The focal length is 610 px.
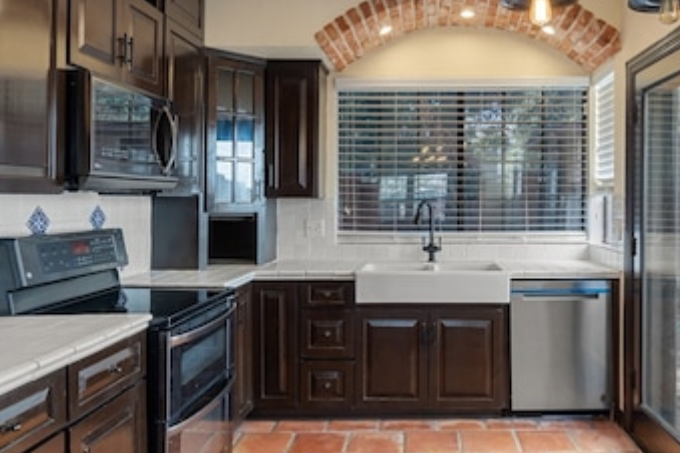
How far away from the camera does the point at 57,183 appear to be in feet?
7.65

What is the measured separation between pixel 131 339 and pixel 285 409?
168cm

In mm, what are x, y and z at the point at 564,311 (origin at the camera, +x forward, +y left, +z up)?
(3420, -1317, -498)

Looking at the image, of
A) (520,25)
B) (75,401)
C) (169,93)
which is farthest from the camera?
(520,25)

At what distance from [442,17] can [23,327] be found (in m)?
2.96

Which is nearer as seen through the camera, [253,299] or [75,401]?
[75,401]

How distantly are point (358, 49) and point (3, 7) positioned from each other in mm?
2349

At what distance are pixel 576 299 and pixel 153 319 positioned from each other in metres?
2.29

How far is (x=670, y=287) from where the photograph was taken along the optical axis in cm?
270

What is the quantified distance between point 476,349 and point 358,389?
735mm

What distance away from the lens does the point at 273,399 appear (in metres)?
3.72

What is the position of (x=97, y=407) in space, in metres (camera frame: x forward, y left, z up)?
(2.04, 0.73, -0.56)

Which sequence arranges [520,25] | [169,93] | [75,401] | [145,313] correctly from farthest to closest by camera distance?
1. [520,25]
2. [169,93]
3. [145,313]
4. [75,401]

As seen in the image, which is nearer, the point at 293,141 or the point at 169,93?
the point at 169,93

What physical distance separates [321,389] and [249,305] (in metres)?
0.65

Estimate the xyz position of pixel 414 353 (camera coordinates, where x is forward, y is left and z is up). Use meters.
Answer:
(3.58, -0.45, -0.75)

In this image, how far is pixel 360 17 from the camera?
3625 mm

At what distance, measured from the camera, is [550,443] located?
317 centimetres

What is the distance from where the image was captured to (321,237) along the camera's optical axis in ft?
14.1

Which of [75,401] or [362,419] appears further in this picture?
[362,419]

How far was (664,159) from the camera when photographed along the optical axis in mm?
2752

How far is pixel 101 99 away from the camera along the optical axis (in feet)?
8.11

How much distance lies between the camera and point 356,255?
4286mm
